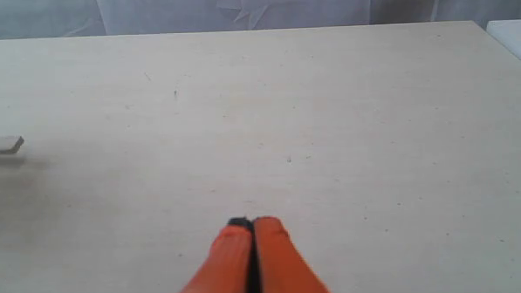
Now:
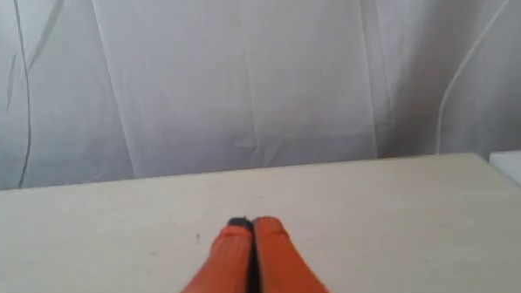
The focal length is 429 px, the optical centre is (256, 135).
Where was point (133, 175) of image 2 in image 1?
[104, 31]
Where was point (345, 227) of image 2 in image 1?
[332, 88]
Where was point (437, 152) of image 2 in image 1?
[433, 21]
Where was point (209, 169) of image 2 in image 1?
[189, 31]
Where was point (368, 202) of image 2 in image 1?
[358, 65]
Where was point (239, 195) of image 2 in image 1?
[221, 55]
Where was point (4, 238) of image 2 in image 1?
out of view
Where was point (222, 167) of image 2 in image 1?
[203, 30]
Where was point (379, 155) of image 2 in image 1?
[371, 23]
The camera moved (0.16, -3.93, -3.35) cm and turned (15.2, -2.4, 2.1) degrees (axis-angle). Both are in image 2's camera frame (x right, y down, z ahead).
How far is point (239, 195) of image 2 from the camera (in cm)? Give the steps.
Match in image 1: (221, 55)
Lens distortion: small
With the camera's turn undone = (221, 55) rotated by (-15.2, 2.4, -2.1) degrees = (239, 171)
Parallax in y = 171 - 195 = -24 px
Pixels from centre = 171 - 135 = 36 px
Depth = (focal length * move down - pixels from centre * move ahead) / parallax = (429 * (-3.93) - 36 * (-3.35)) / (-24) = (-1685.97 - (-120.6)) / (-24) = -1565.37 / (-24) = 65.2 cm
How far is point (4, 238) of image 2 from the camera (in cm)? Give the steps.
Match in image 1: out of view, so can't triangulate
Depth by eye ~ 59.2 cm
